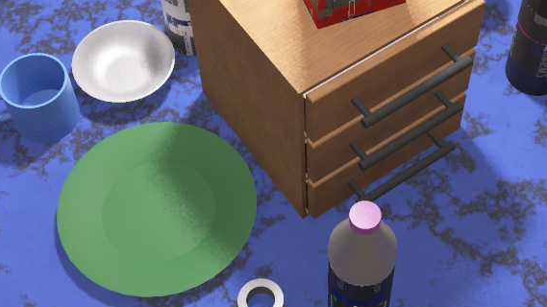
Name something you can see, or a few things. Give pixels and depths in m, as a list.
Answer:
- mug (31, 89): 1.304 m
- bottle (360, 270): 0.998 m

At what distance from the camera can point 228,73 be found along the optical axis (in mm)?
1163

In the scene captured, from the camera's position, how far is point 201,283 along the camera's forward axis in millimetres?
1151

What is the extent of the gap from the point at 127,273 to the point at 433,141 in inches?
15.50

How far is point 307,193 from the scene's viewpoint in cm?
117.4

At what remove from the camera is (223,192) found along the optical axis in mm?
1221

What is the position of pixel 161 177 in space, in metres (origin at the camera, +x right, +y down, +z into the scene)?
(-0.133, 0.029, 1.240)

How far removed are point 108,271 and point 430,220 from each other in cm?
37.5

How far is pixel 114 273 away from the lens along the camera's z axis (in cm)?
116.6

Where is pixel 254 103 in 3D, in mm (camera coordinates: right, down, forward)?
(-21, -56, 1135)

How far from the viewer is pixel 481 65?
131.4 cm

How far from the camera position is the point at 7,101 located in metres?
1.219

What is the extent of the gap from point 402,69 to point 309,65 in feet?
0.354

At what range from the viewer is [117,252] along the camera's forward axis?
118.8cm
